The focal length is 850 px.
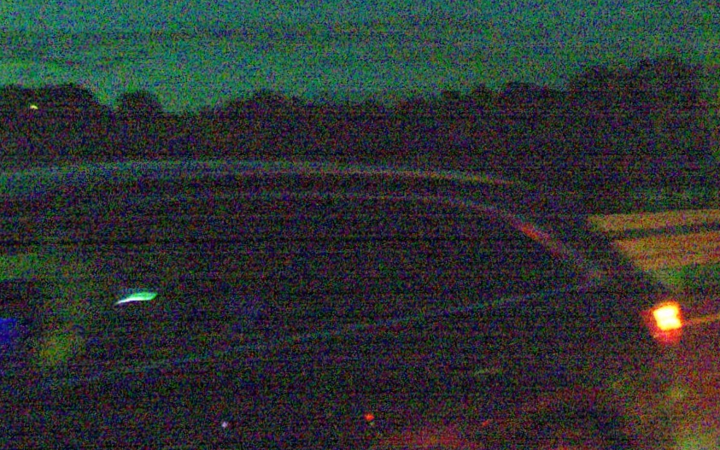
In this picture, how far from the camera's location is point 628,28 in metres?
36.1

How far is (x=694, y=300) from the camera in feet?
89.1

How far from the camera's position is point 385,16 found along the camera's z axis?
2522mm

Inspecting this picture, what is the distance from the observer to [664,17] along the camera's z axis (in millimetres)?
36162

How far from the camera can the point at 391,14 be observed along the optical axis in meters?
2.58

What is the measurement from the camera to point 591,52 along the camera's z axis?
38342 mm

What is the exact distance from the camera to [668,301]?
28266 millimetres

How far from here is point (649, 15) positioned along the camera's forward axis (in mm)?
37653
